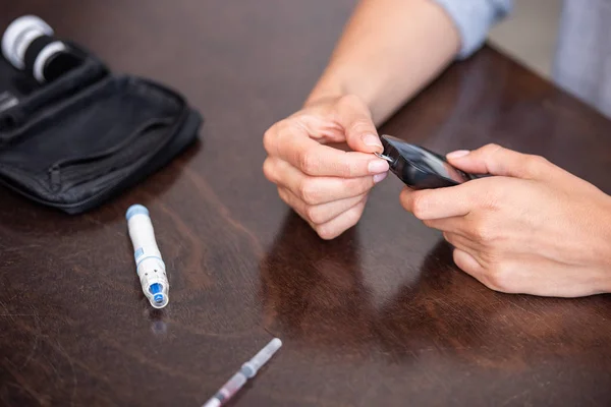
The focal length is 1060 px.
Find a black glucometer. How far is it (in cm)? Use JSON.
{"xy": [420, 165], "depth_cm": 78.3}
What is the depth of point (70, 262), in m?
0.819
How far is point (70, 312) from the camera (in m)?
0.777
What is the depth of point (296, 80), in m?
1.013
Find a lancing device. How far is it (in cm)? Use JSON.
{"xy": [148, 256], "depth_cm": 80.2}
